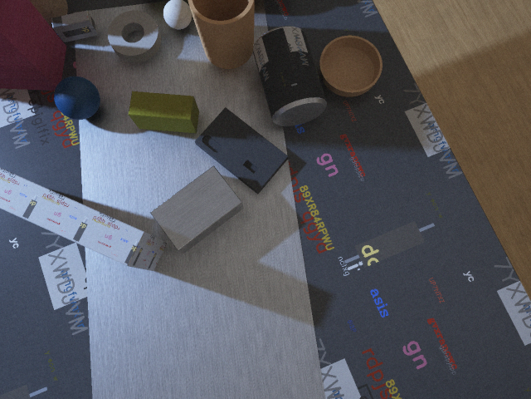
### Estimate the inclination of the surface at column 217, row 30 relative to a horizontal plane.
around 88°

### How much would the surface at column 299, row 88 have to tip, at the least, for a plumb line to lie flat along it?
around 89°

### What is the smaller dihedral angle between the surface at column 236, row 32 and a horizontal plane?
around 88°

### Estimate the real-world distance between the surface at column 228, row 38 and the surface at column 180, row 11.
around 108 mm

